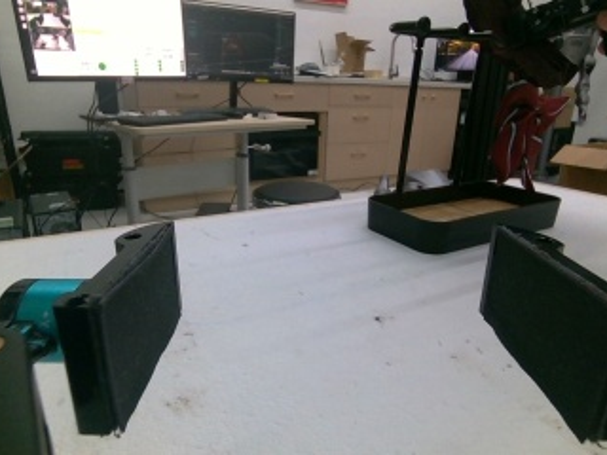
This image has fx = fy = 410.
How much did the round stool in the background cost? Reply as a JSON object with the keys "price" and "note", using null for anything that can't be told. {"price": null, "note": "The photo doesn't show what the stool cost."}
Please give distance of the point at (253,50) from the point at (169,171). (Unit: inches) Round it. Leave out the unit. 26
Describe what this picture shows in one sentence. A robot gripper's two black jaws are open over a white tabletop, with a black rack holding red items ahead and a desk with monitors and wooden cabinets in the background.
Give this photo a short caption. Open gripper over a white table
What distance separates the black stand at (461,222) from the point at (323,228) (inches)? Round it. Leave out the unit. 6
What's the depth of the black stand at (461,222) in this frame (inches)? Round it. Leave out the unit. 15
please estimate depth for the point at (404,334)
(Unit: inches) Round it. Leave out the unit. 10
